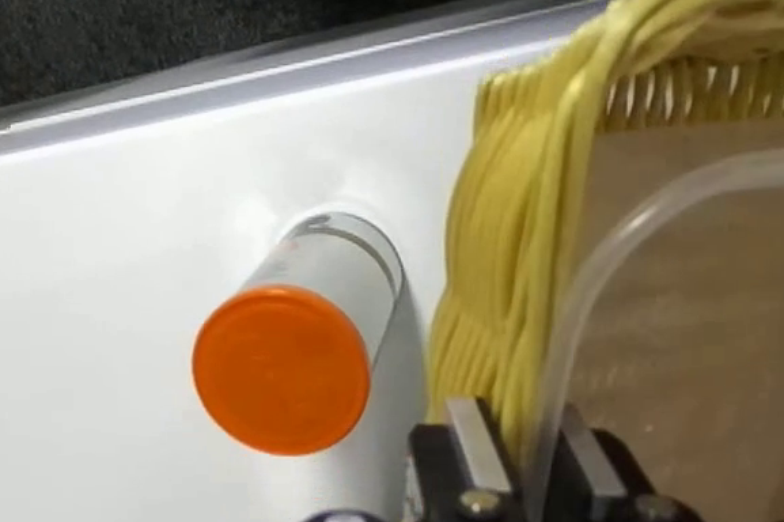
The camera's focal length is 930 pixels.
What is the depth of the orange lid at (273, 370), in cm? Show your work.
Actual size ~ 7.5 cm
Endpoints: (193, 370), (370, 370)
Size in the image = 370 - 193 = 177 px
Distance = focal length * actual size / size in the image = 930 * 7.5 / 177 = 39.4 cm
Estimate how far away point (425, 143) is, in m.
0.47
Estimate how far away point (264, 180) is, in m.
0.49
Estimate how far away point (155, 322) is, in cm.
54.2
